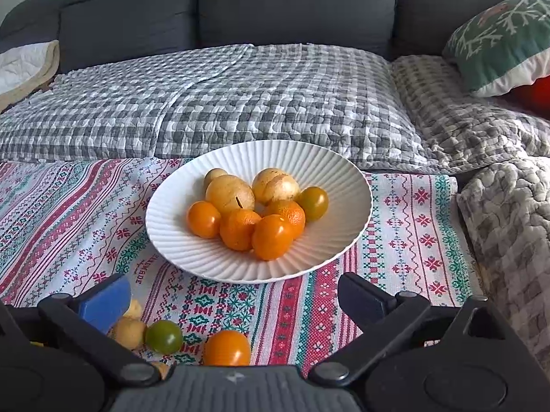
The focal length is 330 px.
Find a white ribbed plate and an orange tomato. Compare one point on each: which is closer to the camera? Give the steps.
White ribbed plate: at (314, 165), depth ≈ 34.7 cm
Orange tomato: at (227, 346), depth ≈ 20.0 cm
Comparison: 20.0 < 34.7
Answer: orange tomato
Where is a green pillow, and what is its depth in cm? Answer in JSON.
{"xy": [493, 49], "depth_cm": 30.8}
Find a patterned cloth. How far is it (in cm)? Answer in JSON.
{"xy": [41, 231], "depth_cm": 36.0}
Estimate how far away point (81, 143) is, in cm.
49.4
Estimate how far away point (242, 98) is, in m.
0.462
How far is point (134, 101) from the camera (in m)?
0.507
